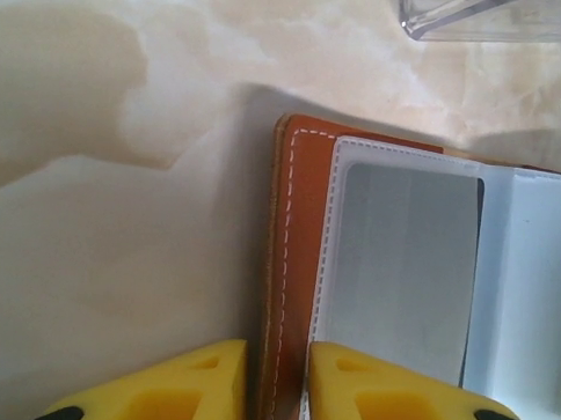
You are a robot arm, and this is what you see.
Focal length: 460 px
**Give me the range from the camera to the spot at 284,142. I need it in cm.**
8.5 centimetres

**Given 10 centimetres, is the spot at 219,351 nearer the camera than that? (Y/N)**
Y

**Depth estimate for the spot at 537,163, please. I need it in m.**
0.167 metres

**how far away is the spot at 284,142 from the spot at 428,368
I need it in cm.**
7.3 centimetres

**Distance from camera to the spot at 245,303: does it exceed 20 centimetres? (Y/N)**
N

